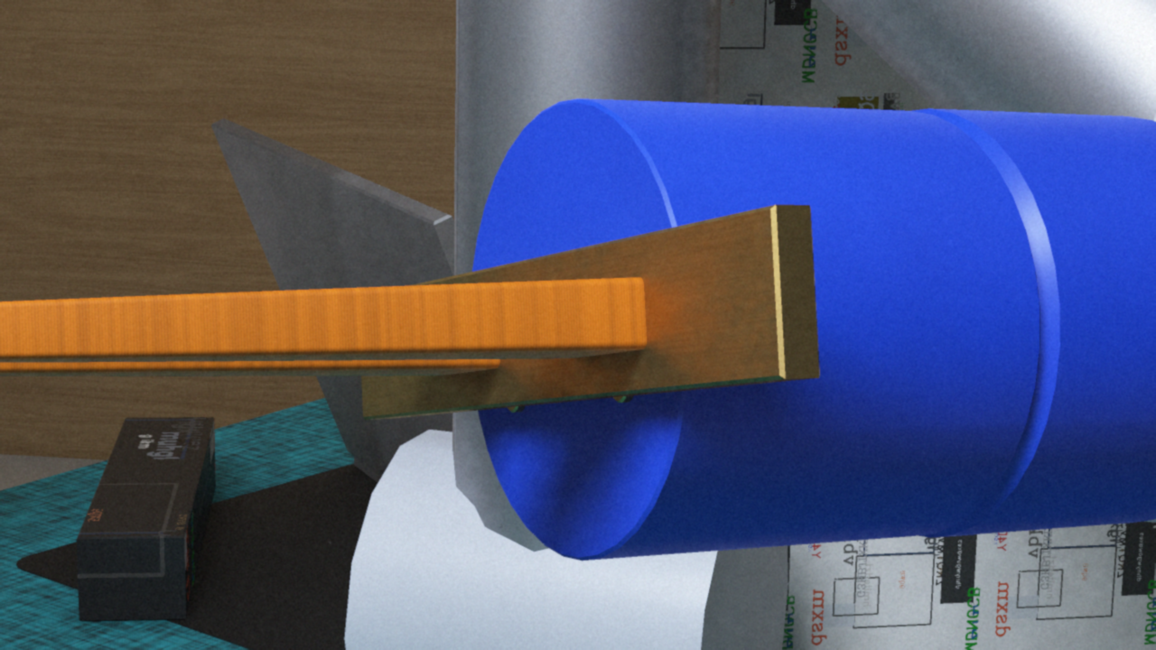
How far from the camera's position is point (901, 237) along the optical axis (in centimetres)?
32.6

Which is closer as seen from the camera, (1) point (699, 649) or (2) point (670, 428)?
(2) point (670, 428)

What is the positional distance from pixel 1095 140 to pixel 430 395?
0.12m

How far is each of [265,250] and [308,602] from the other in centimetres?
22.7

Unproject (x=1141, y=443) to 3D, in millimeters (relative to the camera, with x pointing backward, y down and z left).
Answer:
(-351, 19, -88)

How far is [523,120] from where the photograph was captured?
551 mm

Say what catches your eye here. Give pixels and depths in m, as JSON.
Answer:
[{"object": "box", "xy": [147, 522], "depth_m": 0.943}]

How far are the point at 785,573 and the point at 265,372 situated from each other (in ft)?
1.05

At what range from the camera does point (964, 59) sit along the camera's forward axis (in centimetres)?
45.0

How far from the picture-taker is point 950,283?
0.33 m

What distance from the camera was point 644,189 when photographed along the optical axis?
0.32 meters

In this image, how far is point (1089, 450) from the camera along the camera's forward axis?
1.137 ft

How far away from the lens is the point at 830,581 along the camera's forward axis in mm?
671

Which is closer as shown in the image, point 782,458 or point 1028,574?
point 782,458

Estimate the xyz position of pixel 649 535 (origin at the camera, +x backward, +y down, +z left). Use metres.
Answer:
(-0.322, 0.030, -0.010)

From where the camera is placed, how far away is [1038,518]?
359 millimetres

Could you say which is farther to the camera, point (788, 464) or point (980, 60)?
point (980, 60)

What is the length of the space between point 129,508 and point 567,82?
0.48 metres
